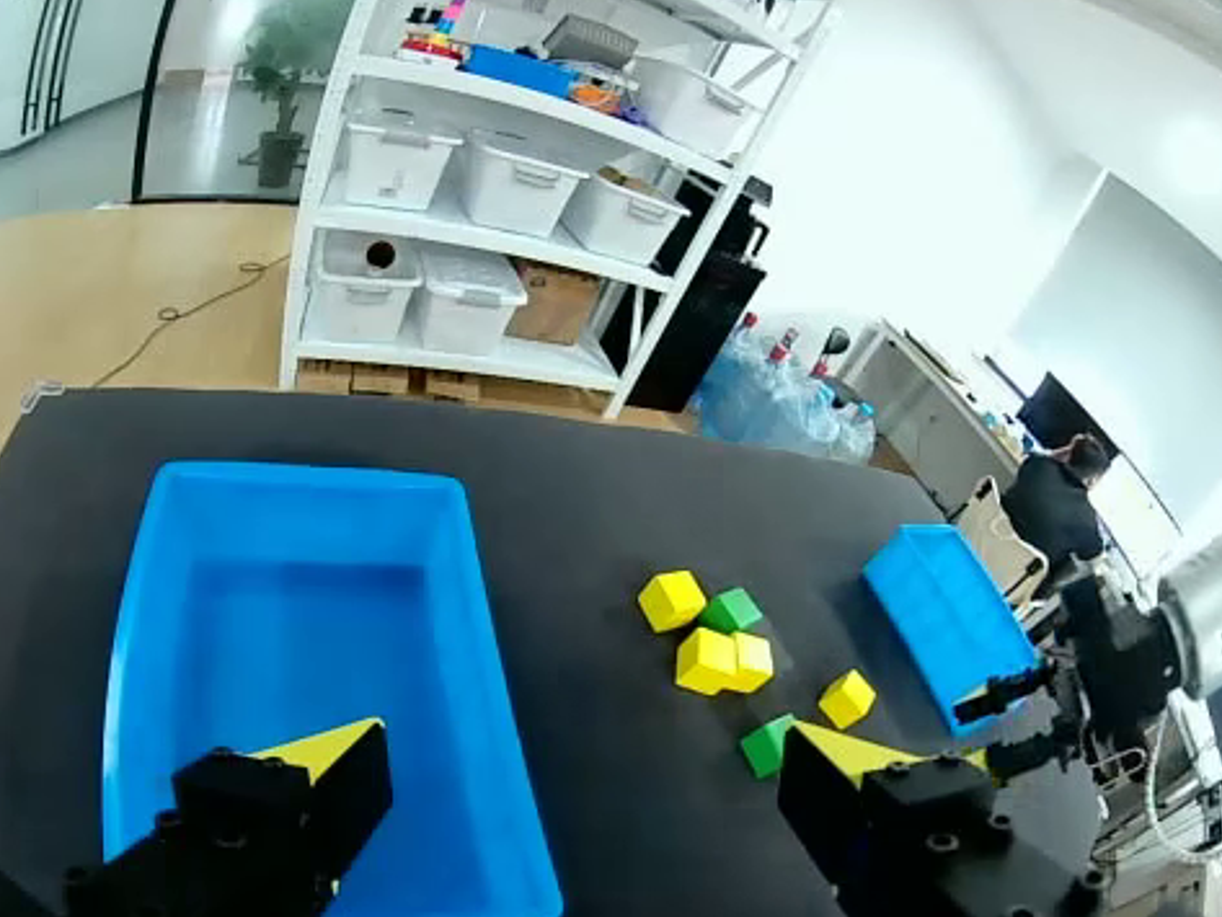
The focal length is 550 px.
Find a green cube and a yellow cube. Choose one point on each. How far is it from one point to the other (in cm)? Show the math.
Green cube: at (732, 610), depth: about 37.7 cm
Yellow cube: at (670, 597), depth: about 36.4 cm
Gap across the image: about 4.9 cm
Depth gap = 37.7 - 36.4 = 1.3 cm
Distance = sqrt(gap across the image^2 + depth gap^2) = sqrt(4.9^2 + 1.3^2) = 5.1 cm
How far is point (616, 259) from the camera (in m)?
1.43
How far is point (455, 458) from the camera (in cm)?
41.2
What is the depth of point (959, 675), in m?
0.43
